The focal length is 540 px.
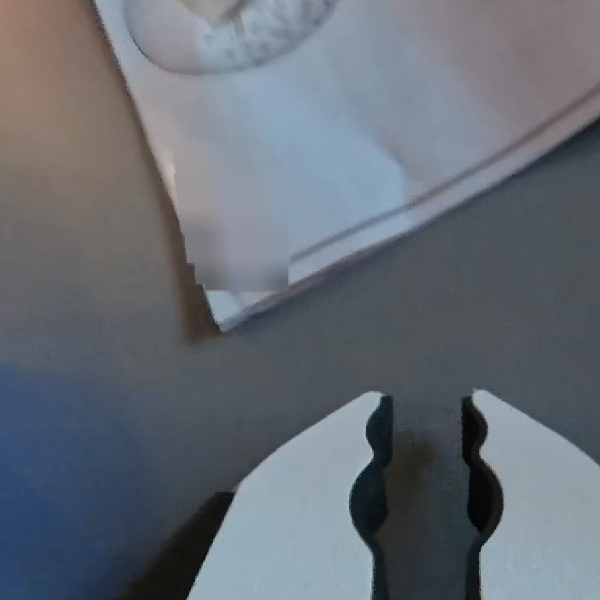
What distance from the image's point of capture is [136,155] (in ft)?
0.74

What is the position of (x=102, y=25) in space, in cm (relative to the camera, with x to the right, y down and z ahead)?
(-6.7, -9.4, 25.8)

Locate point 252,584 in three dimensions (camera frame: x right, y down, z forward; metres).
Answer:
(-0.007, 0.041, 0.074)

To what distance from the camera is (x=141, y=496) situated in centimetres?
17.1

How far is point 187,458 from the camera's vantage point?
17.0 centimetres

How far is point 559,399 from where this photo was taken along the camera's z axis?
0.437ft

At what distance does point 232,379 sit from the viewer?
0.575ft

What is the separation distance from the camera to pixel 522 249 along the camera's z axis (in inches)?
6.12

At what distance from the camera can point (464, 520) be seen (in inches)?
5.11

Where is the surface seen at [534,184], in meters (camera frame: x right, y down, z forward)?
(0.070, -0.033, 0.162)

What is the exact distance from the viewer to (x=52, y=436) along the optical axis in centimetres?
19.2

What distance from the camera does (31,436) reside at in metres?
0.20
